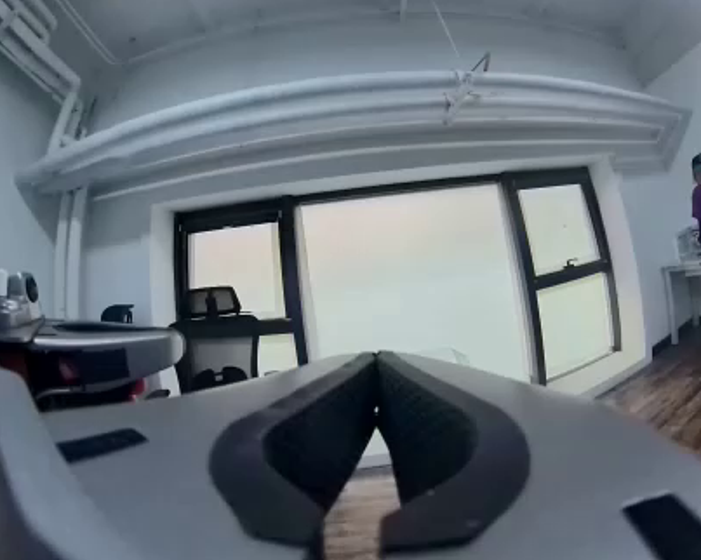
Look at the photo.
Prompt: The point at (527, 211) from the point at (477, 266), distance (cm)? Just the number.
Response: 64.5

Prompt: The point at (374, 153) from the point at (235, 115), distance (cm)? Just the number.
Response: 85.8

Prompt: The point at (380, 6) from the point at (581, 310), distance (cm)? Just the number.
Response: 307.7

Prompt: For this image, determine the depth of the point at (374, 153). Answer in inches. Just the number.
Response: 59.9

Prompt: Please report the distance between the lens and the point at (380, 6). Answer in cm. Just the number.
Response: 137.4

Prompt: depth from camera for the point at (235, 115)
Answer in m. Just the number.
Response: 1.092

